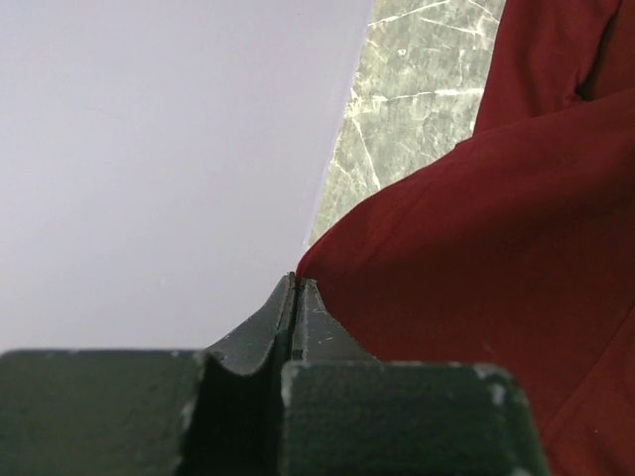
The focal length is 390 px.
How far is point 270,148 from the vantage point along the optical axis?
0.547 metres

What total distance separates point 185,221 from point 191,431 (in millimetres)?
527

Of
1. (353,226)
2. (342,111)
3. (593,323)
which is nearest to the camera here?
(353,226)

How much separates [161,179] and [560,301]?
1.469 ft

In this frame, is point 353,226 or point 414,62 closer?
point 353,226

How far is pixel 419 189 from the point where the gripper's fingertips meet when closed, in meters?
0.083

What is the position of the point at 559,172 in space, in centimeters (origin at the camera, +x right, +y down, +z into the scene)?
(13.1, -3.7, 20.7)

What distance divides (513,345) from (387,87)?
0.366 meters

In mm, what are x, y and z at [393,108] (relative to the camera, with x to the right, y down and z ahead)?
(96, -163, 478)

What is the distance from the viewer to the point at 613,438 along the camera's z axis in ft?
0.793

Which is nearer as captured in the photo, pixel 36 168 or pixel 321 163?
pixel 36 168

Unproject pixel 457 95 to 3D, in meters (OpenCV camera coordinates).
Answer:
(0.145, -0.149, 0.396)

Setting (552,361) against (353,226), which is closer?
(353,226)

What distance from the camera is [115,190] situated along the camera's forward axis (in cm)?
47.2

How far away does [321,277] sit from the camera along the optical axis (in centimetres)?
17.2

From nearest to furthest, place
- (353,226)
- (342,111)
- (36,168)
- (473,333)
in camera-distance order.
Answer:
(353,226), (473,333), (36,168), (342,111)

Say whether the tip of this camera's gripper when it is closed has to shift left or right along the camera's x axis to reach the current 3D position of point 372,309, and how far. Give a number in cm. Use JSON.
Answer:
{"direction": "right", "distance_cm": 3.3}

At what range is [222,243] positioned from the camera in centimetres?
57.5

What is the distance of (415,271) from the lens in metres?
0.189

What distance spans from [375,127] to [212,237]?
0.274 m

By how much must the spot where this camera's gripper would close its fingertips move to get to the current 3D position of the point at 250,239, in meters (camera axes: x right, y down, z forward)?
(-0.094, -0.019, 0.446)

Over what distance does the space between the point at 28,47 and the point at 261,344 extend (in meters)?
0.454

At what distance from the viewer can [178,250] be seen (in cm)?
54.4

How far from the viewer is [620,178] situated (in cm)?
21.1

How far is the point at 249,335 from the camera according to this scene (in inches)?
3.51

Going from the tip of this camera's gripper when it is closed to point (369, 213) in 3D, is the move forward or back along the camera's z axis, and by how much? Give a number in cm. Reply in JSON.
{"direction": "forward", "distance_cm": 3.8}

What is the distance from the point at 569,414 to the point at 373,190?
0.320 meters
